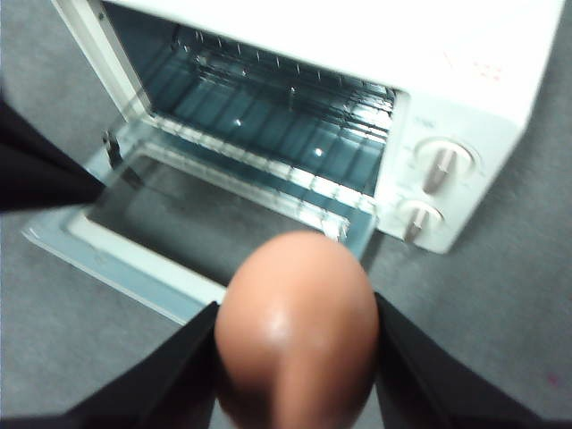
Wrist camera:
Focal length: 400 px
When the surface at column 491, row 350 and the surface at column 83, row 142 are compared by camera distance, the farther is the surface at column 83, row 142.
The distance between the lens and the surface at column 382, row 228 is 0.379 m.
Relative to the camera, the surface at column 11, row 347 sits at a depth of 0.374 m.
